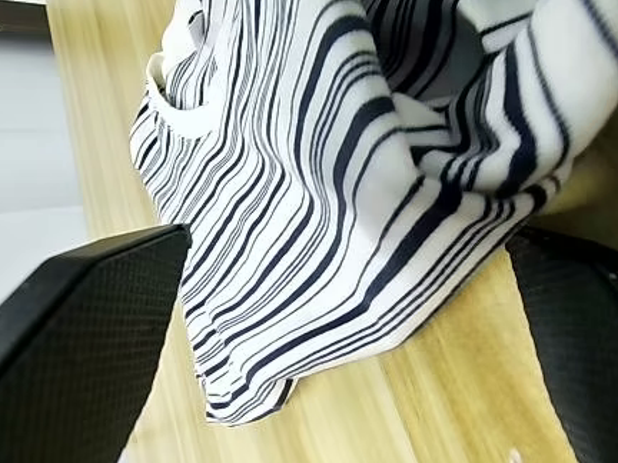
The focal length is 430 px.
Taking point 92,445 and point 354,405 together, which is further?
point 354,405

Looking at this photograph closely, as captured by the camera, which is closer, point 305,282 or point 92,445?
point 92,445

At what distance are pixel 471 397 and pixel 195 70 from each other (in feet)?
0.572

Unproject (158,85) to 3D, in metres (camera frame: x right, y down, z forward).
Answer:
(-0.079, -0.078, 0.240)

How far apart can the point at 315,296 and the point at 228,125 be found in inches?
3.11

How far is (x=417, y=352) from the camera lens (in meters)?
0.124

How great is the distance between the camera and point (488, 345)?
0.103 m

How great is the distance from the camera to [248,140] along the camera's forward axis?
155 millimetres

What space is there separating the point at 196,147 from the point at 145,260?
5.10 inches

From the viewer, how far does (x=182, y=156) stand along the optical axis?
0.727ft

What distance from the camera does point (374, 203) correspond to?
0.267ft

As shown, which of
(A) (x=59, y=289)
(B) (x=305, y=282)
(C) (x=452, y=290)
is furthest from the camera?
(B) (x=305, y=282)

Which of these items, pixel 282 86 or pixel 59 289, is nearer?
pixel 59 289

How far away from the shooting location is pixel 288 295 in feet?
0.502

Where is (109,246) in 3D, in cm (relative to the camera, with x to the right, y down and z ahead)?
(-3.4, 0.2, 8.0)

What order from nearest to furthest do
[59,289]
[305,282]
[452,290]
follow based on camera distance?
[59,289], [452,290], [305,282]

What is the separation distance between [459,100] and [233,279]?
0.129m

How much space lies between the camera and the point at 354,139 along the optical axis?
3.30 inches

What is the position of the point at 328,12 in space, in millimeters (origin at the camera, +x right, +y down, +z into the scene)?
(4, -44, 85)

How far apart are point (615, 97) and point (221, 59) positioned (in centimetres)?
15.2

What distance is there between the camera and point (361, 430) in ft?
0.493

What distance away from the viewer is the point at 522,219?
0.242 feet
